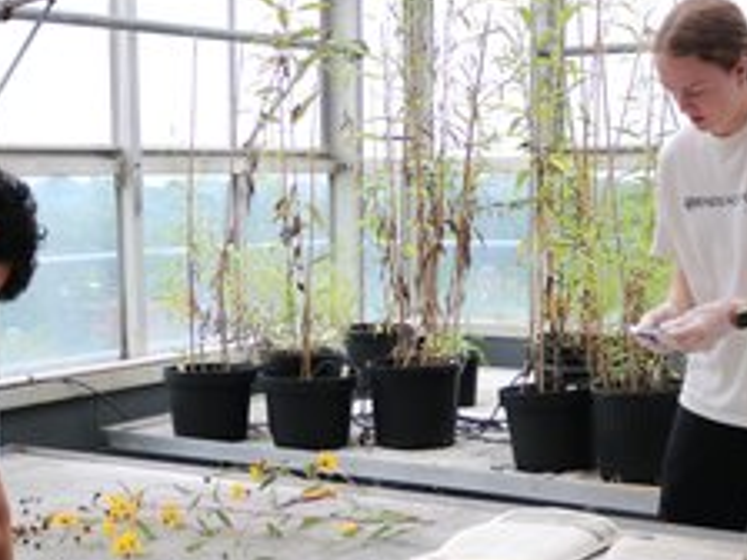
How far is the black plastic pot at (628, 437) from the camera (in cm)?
438.7
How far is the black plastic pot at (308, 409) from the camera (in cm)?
498.8
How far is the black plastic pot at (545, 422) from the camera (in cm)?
460.5
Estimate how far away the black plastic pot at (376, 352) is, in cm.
568.4
